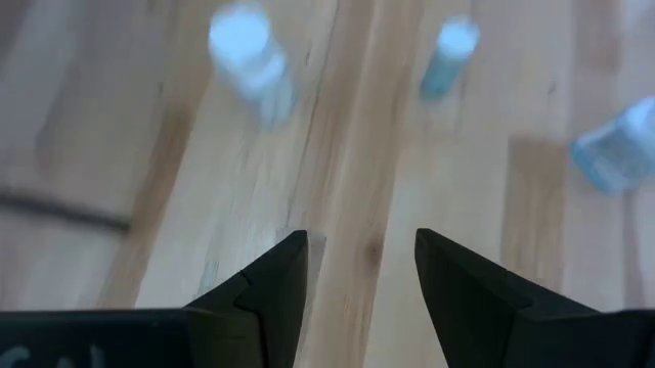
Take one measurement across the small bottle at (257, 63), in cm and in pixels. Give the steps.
True size ≈ 4.2 cm
Endpoints: (227, 78), (282, 51)
Apparent size = √((282 - 227)² + (78 - 51)²) = 61 px
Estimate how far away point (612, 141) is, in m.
0.226
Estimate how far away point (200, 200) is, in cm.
26.5
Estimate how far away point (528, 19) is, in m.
0.300
